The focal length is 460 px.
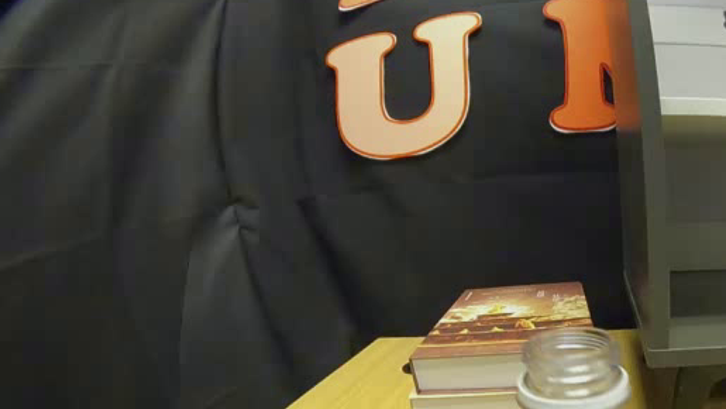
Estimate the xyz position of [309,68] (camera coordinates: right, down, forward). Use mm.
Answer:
(-140, -330, 942)

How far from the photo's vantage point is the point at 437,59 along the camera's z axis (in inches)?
30.52

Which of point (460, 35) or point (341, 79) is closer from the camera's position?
point (460, 35)

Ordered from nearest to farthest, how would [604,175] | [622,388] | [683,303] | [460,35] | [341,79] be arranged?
[622,388] < [683,303] < [604,175] < [460,35] < [341,79]

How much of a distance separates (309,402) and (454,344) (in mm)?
299

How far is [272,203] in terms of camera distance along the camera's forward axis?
37.81 inches

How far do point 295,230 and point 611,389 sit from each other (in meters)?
0.89

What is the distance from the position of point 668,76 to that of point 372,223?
57.1cm

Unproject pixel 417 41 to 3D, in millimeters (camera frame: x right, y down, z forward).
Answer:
(70, -345, 802)

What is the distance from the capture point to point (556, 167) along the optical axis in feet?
2.19

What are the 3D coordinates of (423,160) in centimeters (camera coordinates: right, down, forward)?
(10.2, -8.7, 79.2)

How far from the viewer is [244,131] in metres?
0.96

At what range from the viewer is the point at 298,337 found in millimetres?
940

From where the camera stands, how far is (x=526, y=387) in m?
0.10

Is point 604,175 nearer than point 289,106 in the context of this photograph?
Yes

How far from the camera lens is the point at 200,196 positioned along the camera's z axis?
34.92 inches

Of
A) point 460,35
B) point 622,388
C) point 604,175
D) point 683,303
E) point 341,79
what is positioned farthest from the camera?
point 341,79

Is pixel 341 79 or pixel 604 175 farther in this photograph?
pixel 341 79

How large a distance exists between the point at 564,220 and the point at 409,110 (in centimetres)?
35.6

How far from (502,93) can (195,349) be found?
735 mm

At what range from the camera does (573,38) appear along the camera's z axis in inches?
25.31

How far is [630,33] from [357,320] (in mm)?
809

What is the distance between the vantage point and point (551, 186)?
2.209ft
